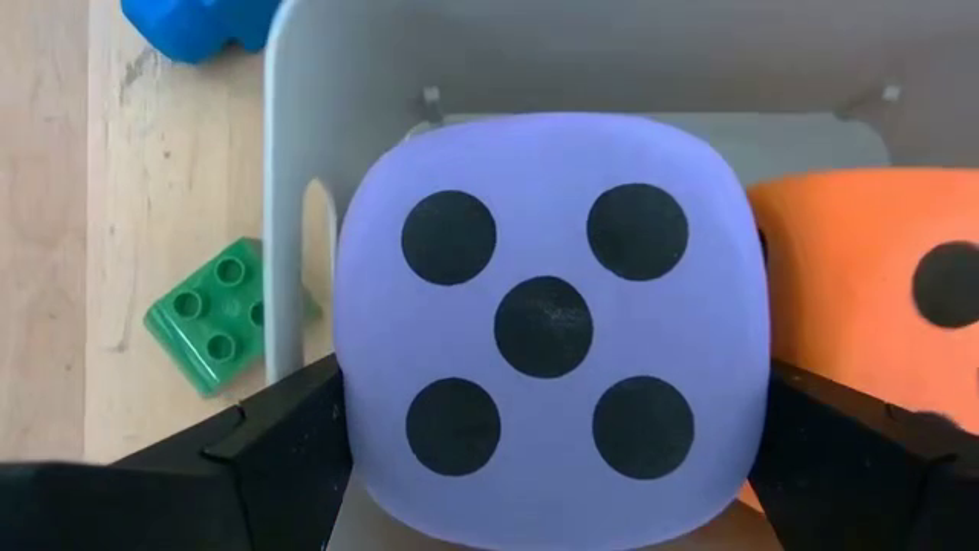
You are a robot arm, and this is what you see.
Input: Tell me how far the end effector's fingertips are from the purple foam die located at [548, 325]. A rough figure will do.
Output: approx. 29 millimeters
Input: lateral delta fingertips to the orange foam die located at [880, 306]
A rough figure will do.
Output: right by 64 millimeters
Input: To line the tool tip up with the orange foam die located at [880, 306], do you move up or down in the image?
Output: up
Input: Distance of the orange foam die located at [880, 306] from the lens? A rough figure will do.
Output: approx. 93 millimeters
